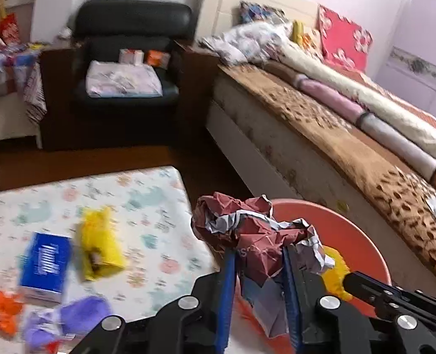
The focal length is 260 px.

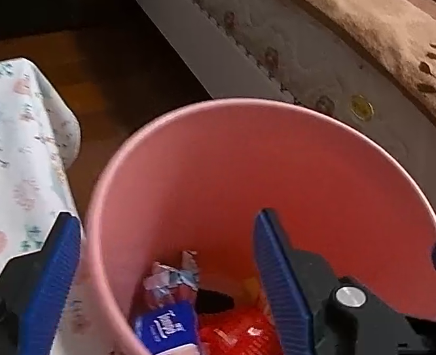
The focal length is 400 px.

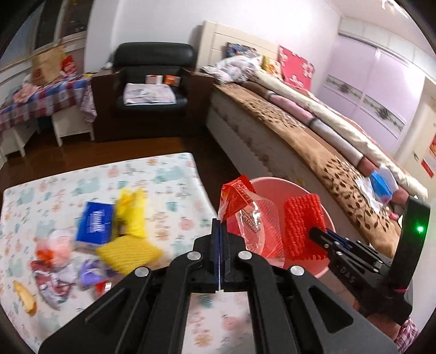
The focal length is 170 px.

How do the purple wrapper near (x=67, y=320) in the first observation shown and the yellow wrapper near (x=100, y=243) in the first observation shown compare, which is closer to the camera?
purple wrapper
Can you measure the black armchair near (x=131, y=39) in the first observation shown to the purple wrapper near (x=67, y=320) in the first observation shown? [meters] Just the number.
1.596
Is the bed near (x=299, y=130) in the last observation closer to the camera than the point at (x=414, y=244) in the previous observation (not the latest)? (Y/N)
N
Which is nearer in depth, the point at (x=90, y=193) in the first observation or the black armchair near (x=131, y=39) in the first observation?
point at (x=90, y=193) in the first observation
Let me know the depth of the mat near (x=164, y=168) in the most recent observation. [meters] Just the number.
0.333
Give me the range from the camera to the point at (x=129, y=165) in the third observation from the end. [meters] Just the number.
1.213
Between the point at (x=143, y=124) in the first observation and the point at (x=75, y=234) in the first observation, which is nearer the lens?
point at (x=75, y=234) in the first observation
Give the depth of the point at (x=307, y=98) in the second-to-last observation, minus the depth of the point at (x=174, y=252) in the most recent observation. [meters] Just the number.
0.445
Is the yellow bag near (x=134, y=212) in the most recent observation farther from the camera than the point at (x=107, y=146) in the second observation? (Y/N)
N
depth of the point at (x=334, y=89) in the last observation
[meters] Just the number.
2.085
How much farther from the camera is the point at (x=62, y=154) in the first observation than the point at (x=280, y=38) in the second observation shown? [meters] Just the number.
0.492
